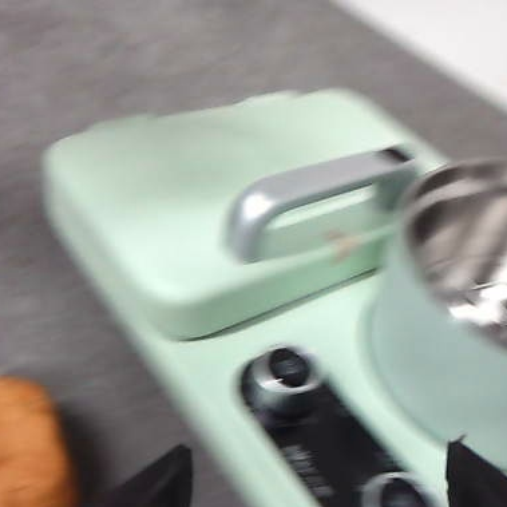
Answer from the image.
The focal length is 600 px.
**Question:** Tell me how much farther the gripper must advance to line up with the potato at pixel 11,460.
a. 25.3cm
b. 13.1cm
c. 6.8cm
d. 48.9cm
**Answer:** b.

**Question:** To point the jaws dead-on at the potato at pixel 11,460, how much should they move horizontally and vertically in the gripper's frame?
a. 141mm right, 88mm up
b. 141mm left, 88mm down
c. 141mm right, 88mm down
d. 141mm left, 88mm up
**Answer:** b.

